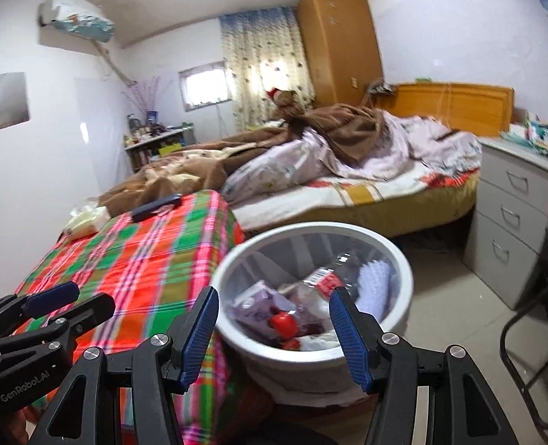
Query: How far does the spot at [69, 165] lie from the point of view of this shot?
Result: Approximately 1.296 metres.
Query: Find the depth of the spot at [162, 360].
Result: The camera is 0.067 metres from the spot at [162, 360].
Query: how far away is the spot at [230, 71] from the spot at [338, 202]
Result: Best guess: 2.370 metres.
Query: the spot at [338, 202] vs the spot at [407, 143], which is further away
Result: The spot at [407, 143] lies farther out.
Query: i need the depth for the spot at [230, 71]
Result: 2.307 metres.
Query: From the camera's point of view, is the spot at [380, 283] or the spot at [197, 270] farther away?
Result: The spot at [197, 270] lies farther out.
